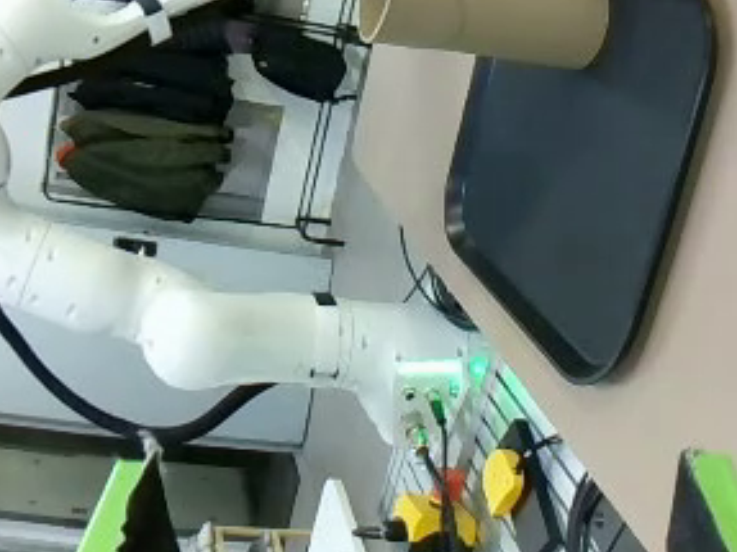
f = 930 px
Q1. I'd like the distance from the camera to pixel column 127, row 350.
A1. 176.0 inches.

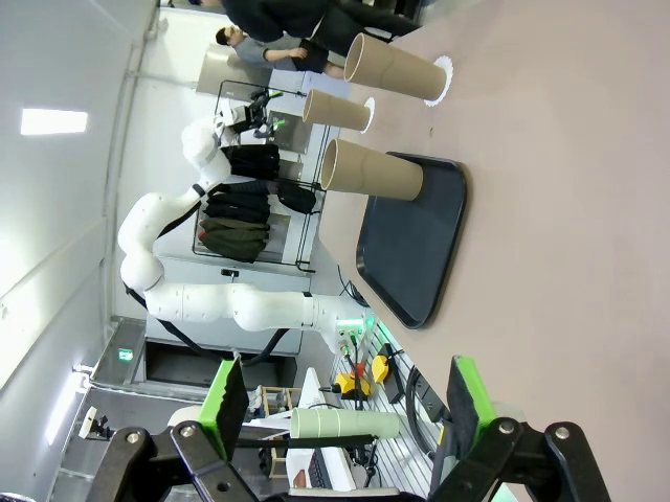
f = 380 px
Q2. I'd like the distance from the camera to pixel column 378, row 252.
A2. 29.7 inches.

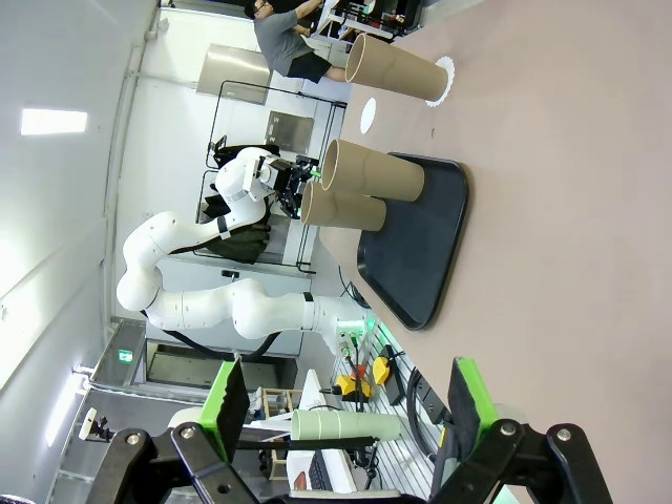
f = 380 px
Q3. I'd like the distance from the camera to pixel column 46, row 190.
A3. 87.3 inches.

